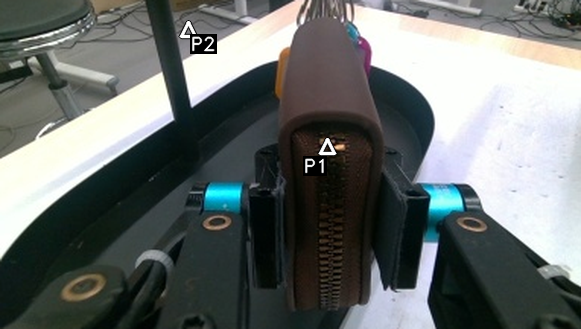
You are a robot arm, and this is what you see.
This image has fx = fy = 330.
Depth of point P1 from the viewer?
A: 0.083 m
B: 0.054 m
A
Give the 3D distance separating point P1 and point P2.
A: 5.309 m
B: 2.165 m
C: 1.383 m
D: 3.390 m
B
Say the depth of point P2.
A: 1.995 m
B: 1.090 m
A
